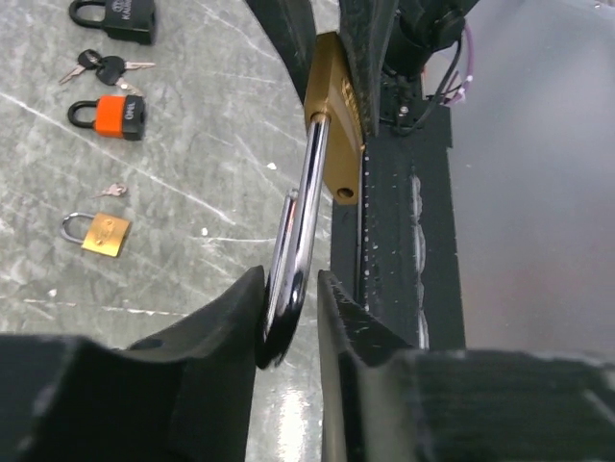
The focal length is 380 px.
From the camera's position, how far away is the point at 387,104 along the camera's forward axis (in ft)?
1.57

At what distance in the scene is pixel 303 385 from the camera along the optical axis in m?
0.36

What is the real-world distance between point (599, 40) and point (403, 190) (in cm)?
54.7

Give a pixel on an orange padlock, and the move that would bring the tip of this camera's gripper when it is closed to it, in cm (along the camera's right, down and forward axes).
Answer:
[110, 115], offset (-19.0, -13.5, 22.4)

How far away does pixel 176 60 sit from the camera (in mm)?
436

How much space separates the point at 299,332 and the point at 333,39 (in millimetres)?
288

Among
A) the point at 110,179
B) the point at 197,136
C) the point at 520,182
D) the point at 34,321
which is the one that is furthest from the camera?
the point at 520,182

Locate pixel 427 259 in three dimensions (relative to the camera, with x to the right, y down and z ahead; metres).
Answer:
(0.139, 0.030, 0.431)

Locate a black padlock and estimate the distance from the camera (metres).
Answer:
(120, 18), 0.407 metres

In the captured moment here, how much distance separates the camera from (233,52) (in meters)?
0.46

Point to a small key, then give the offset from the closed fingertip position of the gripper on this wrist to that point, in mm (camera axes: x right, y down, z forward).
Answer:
(113, 190), offset (-184, -60, 220)

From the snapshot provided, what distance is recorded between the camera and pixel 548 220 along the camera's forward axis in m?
0.50

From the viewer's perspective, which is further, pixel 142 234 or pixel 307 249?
pixel 142 234

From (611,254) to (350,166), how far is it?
54.3cm

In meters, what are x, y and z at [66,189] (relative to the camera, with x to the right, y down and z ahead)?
(-0.231, -0.043, 0.360)

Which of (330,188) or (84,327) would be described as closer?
(330,188)

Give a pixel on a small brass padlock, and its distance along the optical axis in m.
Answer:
(96, 234), 0.344 m

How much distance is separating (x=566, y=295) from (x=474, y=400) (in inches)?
21.31

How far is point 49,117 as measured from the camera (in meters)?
0.38

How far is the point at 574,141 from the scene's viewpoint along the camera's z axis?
0.56 meters

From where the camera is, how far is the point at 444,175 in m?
0.48
